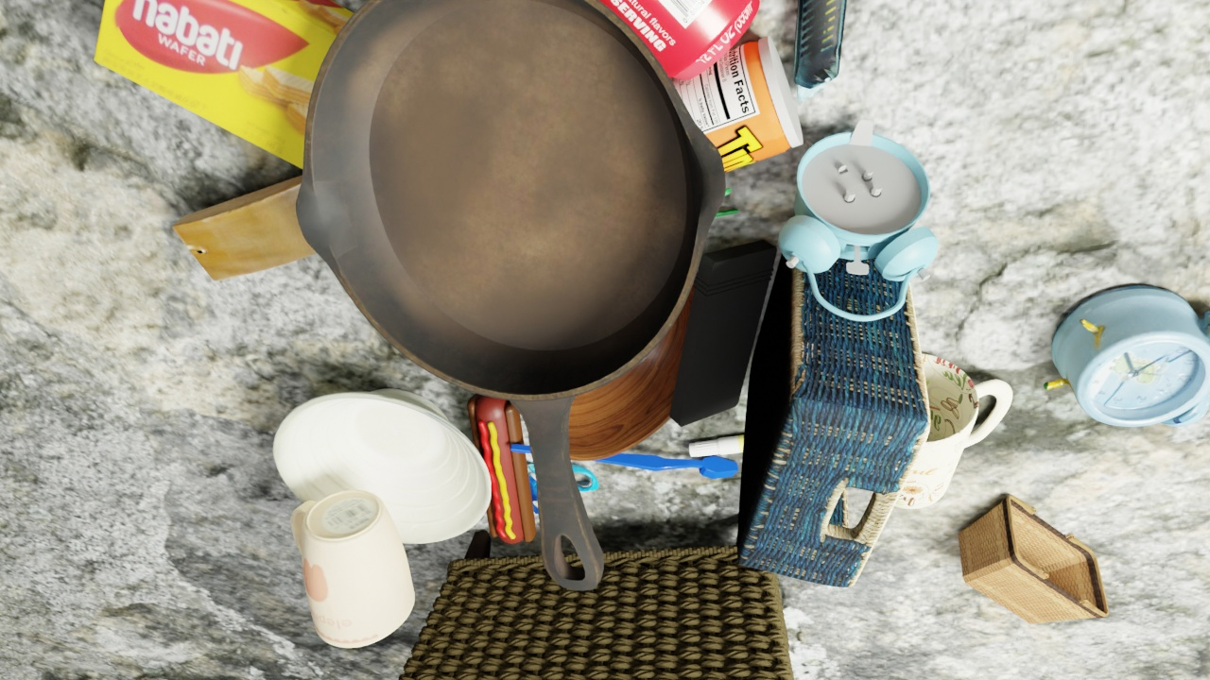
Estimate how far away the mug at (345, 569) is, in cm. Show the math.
Edges: (331, 493), (371, 644)
Actual span parallel to the image plane ≈ 12.7 cm
Span in pixels = √((371 − 331)² + (644 − 493)²) = 156 px
Focal length ≈ 870 px
Depth = focal length × actual span / span in pixels = 870 × 12.7 / 156 = 70.8 cm
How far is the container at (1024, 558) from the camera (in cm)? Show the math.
Edges: (968, 525), (1105, 616)
Actual span parallel to the image plane ≈ 13.5 cm
Span in pixels = √((1105 − 968)² + (616 − 525)²) = 164 px
Depth = focal length × actual span / span in pixels = 870 × 13.5 / 164 = 71.6 cm
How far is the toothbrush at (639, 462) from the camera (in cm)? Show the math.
Edges: (511, 451), (739, 467)
Actual span parallel to the image plane ≈ 18.3 cm
Span in pixels = √((739 − 511)² + (467 − 451)²) = 229 px
Depth = focal length × actual span / span in pixels = 870 × 18.3 / 229 = 69.5 cm
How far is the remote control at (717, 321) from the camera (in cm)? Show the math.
Edges: (745, 243), (694, 421)
Actual span parallel to the image plane ≈ 12.7 cm
Span in pixels = √((745 − 694)² + (421 − 243)²) = 185 px
Depth = focal length × actual span / span in pixels = 870 × 12.7 / 185 = 59.7 cm
